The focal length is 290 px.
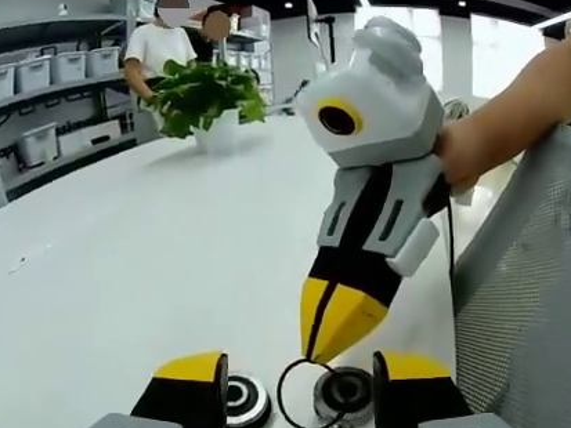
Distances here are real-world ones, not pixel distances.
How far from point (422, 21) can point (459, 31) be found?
70.9 centimetres

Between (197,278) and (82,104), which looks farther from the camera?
(82,104)

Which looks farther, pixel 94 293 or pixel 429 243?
pixel 94 293

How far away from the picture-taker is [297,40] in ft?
15.559

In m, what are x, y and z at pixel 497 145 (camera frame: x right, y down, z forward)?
(0.172, -0.058, 0.190)

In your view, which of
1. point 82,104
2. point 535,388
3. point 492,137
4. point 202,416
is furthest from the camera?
point 82,104

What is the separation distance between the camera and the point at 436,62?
4173mm

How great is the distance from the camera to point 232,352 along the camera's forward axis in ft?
0.682

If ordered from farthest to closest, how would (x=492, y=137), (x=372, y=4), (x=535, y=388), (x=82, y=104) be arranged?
(x=372, y=4), (x=82, y=104), (x=492, y=137), (x=535, y=388)

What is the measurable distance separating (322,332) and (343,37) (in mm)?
5648

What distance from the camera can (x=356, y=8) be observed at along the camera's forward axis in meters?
4.353

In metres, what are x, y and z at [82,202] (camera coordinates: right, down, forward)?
(-0.489, -0.030, 0.580)

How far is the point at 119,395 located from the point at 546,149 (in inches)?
16.38

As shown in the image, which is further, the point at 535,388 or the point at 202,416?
the point at 535,388

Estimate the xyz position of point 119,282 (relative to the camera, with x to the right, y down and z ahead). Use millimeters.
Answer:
(-195, 78, 297)

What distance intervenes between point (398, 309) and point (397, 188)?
13.0 cm

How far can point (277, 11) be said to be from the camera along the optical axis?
14.936 ft

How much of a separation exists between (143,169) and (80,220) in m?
0.348

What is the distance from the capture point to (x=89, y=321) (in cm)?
23.6

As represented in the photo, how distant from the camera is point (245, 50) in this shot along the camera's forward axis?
394.1 centimetres

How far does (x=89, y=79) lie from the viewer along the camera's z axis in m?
1.647

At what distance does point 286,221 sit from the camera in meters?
0.407

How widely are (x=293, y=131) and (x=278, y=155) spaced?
1.311ft
